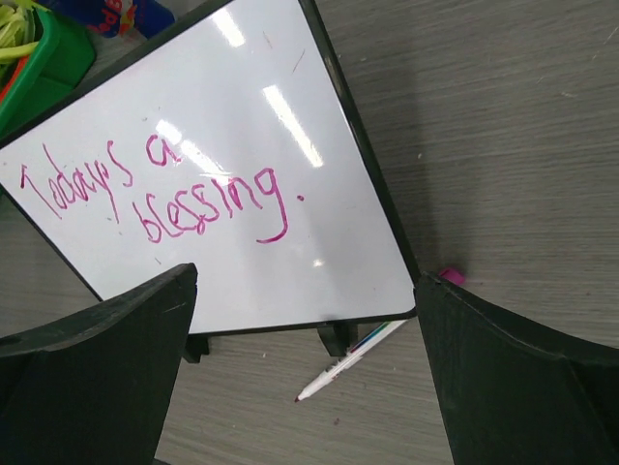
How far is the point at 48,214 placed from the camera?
0.979ft

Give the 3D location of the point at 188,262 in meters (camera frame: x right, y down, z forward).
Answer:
(-0.089, 0.022, 0.275)

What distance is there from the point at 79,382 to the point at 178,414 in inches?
13.93

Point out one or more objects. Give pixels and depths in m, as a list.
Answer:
- marker (353, 360): 0.287 m

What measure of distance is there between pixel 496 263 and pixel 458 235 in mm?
30

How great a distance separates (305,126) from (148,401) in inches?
5.91

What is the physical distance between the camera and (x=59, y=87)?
1.482ft

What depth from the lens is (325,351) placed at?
0.308m

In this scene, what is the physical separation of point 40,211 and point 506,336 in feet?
1.118

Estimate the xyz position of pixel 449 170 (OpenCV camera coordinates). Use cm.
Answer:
(9.7, -4.4, 26.5)

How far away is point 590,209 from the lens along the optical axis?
0.226 m

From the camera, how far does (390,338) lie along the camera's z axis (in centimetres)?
28.3

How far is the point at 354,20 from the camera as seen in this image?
0.983 ft

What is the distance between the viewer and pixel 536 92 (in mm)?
240

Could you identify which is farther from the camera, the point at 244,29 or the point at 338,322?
the point at 338,322

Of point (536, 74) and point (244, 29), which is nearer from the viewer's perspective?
point (244, 29)

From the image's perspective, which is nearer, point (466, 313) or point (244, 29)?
point (466, 313)

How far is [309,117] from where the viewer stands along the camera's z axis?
0.202 metres
